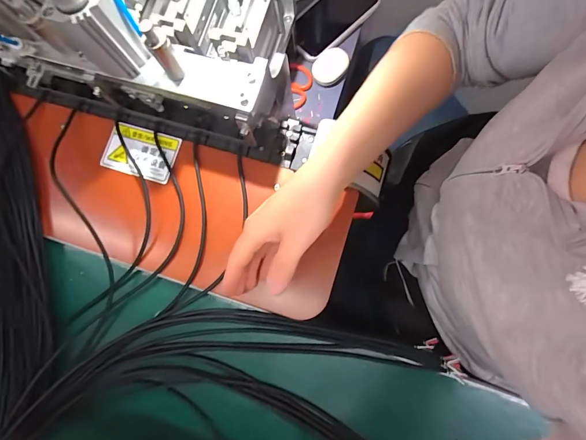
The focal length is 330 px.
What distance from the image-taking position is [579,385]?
0.15m

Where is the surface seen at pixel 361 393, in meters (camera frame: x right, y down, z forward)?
(0.068, 0.174, 0.329)

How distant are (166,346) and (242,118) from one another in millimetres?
247

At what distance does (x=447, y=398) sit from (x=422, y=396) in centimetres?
2.4

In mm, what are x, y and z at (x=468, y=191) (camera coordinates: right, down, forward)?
(138, -23, 258)

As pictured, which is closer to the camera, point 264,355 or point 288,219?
point 288,219

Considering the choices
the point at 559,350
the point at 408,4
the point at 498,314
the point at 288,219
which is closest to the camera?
the point at 559,350

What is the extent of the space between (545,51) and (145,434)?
493mm

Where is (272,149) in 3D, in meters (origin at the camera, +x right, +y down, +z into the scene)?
(-0.024, -0.079, 0.367)

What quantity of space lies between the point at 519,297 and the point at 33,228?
46.6cm

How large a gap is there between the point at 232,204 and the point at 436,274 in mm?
229

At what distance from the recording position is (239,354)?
0.34 m

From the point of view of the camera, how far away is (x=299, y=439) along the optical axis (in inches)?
12.71

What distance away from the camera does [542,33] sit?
0.803ft

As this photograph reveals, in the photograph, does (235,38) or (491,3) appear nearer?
(491,3)

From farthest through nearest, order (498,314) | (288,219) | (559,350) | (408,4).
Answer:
(408,4)
(288,219)
(498,314)
(559,350)

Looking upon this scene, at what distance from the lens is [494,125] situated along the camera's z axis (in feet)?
0.90

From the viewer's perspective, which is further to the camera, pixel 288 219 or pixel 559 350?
pixel 288 219

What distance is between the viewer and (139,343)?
34.5 cm

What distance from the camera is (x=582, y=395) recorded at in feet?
0.48

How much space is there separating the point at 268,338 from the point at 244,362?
33 mm

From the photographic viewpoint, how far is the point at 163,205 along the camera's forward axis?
1.204 feet

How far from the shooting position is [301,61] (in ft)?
1.70
